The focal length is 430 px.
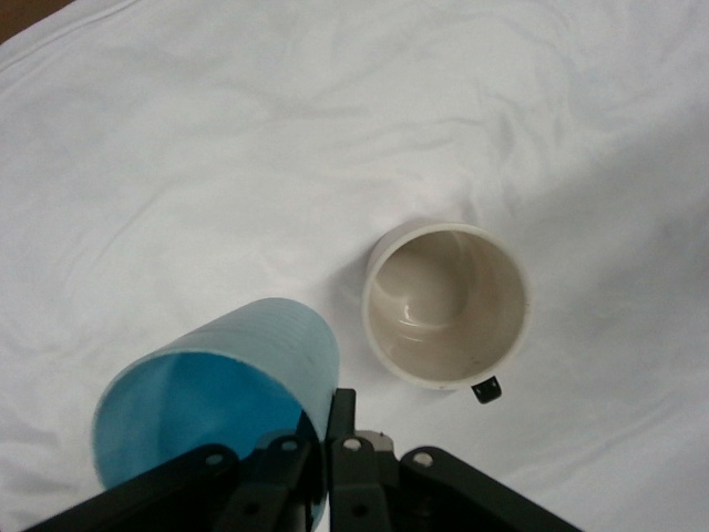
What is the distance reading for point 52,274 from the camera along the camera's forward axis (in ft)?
0.99

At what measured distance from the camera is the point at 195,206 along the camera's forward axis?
29.9cm

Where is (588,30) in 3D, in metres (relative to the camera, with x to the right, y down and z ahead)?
(0.162, -0.168, 0.298)

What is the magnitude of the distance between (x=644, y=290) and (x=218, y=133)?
334mm

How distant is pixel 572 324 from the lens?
1.069 ft

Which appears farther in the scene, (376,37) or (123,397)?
(376,37)

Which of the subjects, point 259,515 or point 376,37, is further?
point 376,37

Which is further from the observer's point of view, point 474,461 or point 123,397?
point 474,461

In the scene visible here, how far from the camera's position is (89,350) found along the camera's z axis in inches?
12.22

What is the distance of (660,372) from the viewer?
33.3 centimetres

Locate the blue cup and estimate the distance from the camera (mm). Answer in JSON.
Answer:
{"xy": [212, 400], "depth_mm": 194}

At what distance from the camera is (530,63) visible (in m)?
0.30

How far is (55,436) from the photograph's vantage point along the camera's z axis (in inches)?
12.47

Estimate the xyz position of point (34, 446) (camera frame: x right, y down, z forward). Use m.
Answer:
(-0.240, 0.130, 0.316)

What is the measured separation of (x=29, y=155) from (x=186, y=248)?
0.12 meters

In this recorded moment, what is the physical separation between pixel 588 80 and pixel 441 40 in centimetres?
11.0

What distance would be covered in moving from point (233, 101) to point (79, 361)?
218 millimetres

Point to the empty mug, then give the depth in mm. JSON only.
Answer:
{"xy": [445, 305], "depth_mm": 317}

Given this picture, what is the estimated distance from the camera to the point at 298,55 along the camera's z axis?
289mm
